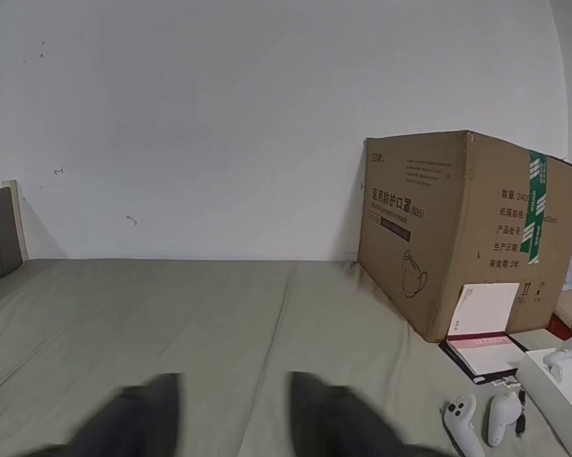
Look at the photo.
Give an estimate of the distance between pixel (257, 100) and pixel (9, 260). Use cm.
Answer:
123.2
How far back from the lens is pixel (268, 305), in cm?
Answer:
80.4
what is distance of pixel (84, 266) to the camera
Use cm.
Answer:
98.4
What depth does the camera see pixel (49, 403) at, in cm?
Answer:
34.2
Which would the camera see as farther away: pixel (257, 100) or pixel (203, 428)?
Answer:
pixel (257, 100)
